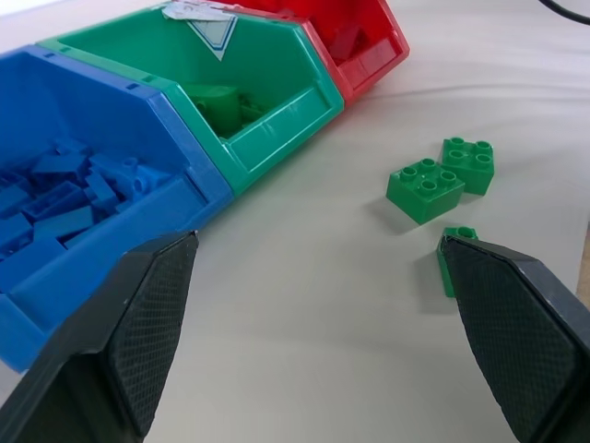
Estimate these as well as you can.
Prompt: What's the z-distance of pixel column 112, row 340 from the camera?
Response: 2.2 inches

Prompt: Could you estimate how far pixel column 267, row 122 is from the camera?
Response: 8.8 inches

Prompt: Find the distance between pixel column 491, row 266 and pixel column 290, row 191.
Response: 7.0 inches

Prompt: Please tell me the depth of pixel column 491, row 266 as seen from the camera.
Response: 3.1 inches

Prompt: distance from camera to pixel column 510, row 280?
Response: 2.8 inches

